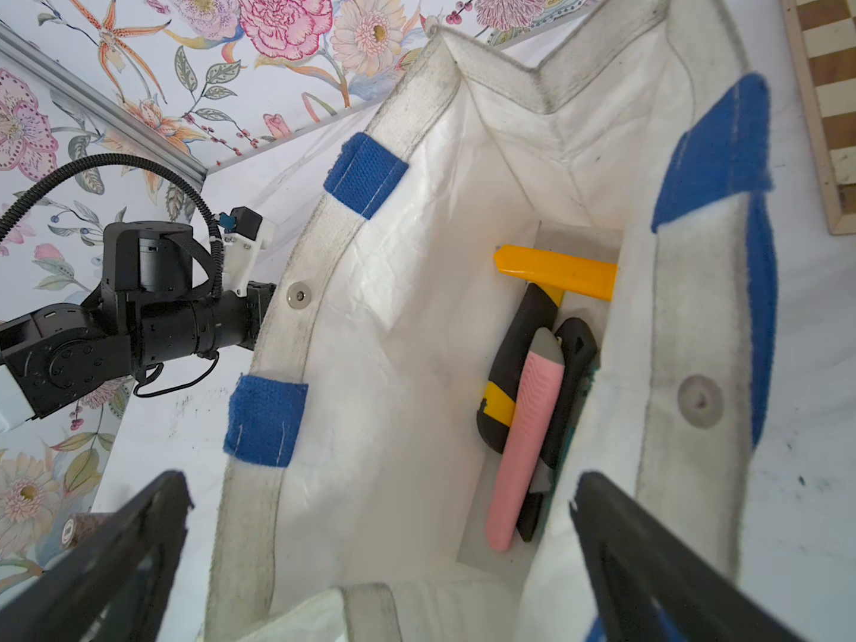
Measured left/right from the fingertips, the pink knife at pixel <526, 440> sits 4.3 inches to the right.
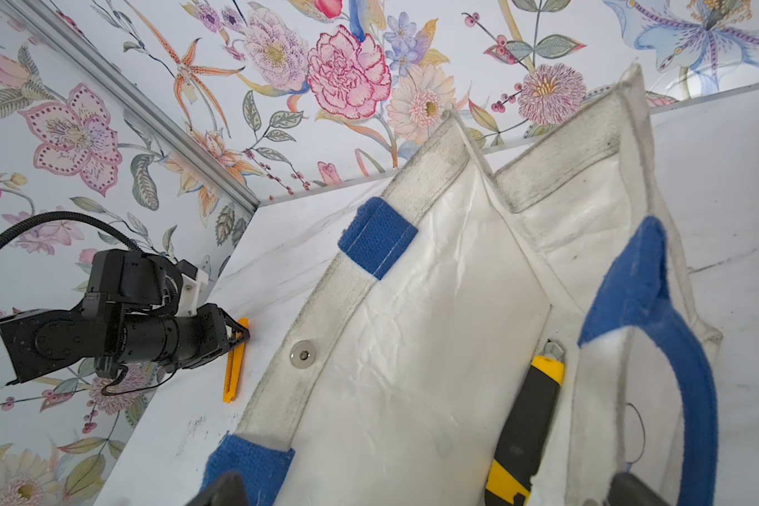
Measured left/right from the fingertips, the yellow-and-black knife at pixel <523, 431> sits 3.3 inches to the right.
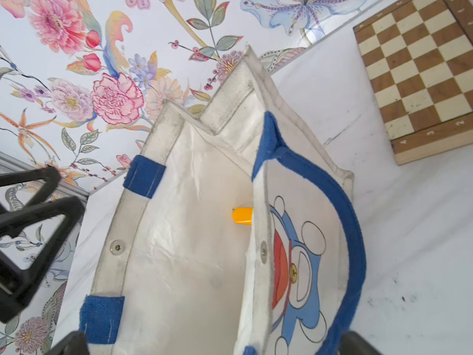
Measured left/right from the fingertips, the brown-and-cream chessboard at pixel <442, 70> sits 10.9 inches to the right.
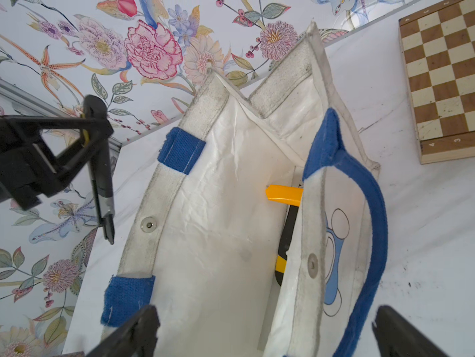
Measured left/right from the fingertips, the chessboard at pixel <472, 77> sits 10.6 inches to the right.
